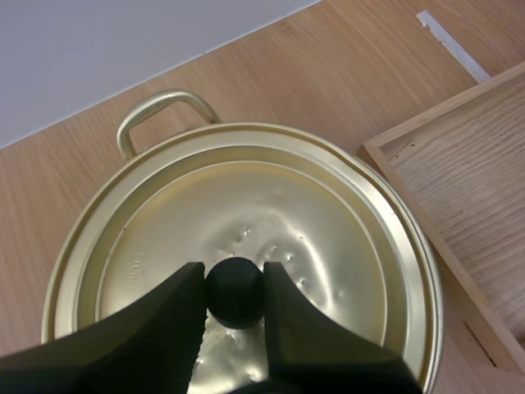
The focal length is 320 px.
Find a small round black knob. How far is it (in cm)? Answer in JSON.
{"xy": [236, 294], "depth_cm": 12.0}
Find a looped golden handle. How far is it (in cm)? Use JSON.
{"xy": [159, 99], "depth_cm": 15.7}
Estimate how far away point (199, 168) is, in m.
0.166
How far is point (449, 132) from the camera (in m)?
0.235
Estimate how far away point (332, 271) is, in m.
0.145
